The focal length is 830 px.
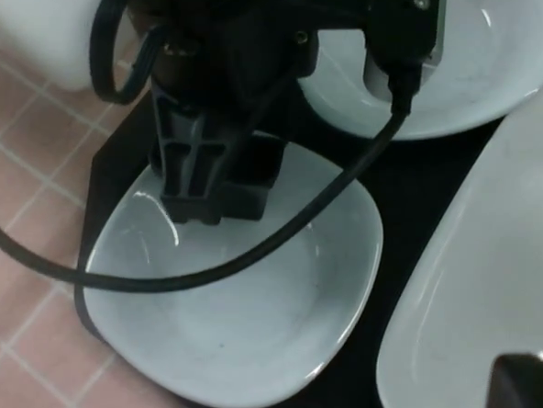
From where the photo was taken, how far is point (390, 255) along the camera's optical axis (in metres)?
0.389

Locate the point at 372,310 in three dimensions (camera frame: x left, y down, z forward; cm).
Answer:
(-4.6, 4.8, 38.1)

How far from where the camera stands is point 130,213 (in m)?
0.393

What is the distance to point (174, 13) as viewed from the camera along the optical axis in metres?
0.289

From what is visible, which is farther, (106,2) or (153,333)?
(153,333)

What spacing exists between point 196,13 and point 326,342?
152mm

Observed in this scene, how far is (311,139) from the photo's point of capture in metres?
0.414

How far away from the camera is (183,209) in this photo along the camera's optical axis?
331 mm

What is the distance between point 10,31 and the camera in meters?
0.404

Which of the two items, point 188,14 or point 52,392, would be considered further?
point 52,392

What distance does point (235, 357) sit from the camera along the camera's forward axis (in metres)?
0.377

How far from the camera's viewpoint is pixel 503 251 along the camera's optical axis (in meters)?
0.377

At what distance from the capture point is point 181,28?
0.294m

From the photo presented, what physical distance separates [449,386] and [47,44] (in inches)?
9.97

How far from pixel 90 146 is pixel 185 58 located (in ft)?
0.514

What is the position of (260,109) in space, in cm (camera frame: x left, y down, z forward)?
(0.5, -3.7, 33.0)

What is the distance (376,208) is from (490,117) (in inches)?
2.64

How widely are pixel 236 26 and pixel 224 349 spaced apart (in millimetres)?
157

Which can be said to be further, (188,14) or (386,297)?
(386,297)

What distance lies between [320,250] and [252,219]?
1.40 inches

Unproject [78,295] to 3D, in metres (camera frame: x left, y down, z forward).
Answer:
(0.093, 0.044, 0.399)
